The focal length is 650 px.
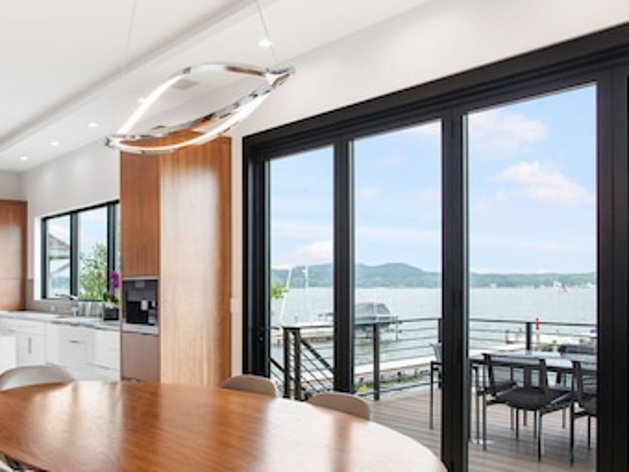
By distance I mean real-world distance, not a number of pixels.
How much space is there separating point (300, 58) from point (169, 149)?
2.05 m

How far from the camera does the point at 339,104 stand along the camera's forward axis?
4379 mm

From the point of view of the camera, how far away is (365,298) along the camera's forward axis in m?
4.38

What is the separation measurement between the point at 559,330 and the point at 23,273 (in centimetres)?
714

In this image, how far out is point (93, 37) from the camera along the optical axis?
4.30 m

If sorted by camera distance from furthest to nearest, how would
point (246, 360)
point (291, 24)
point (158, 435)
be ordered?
point (246, 360), point (291, 24), point (158, 435)

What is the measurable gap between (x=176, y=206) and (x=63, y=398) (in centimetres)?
246

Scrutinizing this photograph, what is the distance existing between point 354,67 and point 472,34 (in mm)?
849

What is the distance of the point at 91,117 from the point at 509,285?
13.5ft

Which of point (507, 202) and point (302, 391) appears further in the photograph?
point (302, 391)

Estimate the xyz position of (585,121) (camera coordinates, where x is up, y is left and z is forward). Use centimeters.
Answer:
(54, -129, 342)

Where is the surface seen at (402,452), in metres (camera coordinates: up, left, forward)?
(-0.66, -0.26, 1.97)

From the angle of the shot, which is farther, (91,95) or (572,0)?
(91,95)

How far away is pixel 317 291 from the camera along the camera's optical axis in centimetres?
464

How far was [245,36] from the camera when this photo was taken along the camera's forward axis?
4.18 metres

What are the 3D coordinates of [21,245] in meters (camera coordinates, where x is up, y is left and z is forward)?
(-0.12, 3.98, 8.40)

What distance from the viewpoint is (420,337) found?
13.3 ft

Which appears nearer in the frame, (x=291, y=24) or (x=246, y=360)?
(x=291, y=24)

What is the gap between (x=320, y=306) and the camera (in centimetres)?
460

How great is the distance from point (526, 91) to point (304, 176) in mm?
1716

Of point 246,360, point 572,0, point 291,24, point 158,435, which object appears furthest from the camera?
point 246,360

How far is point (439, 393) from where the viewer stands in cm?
389

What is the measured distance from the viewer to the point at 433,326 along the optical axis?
397 centimetres
